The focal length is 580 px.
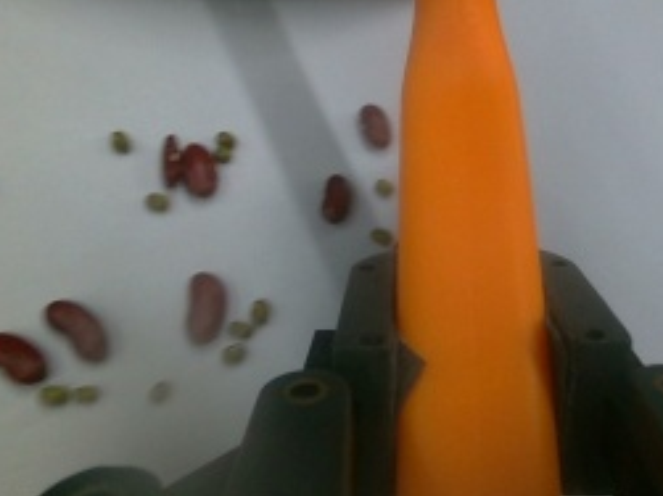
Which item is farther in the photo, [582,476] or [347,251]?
[347,251]

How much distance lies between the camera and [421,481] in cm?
7.2

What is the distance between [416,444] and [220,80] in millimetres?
133

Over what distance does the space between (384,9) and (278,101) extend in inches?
2.23

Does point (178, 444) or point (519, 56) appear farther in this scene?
point (519, 56)

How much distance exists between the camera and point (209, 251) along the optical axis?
15.1cm

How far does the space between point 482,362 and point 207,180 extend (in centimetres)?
10.1

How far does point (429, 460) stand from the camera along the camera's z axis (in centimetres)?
7.3

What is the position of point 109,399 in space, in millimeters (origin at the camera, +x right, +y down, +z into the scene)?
(-48, 33, 132)

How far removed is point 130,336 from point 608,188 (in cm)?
14.7

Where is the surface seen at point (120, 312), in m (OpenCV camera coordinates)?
(-0.049, 0.015, 0.141)

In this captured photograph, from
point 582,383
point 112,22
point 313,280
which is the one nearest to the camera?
point 582,383

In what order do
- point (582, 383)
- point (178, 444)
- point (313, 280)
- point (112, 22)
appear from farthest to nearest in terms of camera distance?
point (112, 22), point (313, 280), point (178, 444), point (582, 383)

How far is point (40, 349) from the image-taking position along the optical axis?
13.5cm

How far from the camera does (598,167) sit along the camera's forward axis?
7.13 inches

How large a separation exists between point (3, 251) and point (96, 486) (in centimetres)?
10.0

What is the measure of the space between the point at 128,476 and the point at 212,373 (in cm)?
7.4

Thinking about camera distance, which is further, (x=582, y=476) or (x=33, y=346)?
(x=33, y=346)

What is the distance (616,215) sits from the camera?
17.4 cm

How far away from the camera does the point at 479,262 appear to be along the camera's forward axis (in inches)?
3.13

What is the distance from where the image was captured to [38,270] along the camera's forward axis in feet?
0.470

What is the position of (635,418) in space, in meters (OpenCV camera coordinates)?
(0.036, 0.020, 0.063)

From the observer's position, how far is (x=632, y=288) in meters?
0.162
